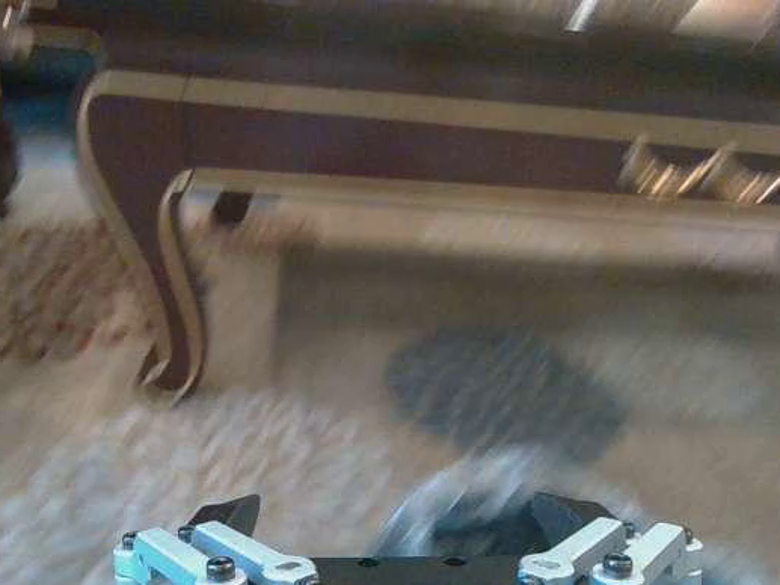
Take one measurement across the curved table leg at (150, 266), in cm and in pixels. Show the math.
Real span ~ 39.6 cm
Edge pixels: (123, 87), (171, 400)
Span in the image = sqrt((171 - 123)**2 + (400 - 87)**2) = 317 px
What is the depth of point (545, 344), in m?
1.07
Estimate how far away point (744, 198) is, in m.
0.74
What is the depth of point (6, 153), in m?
1.29
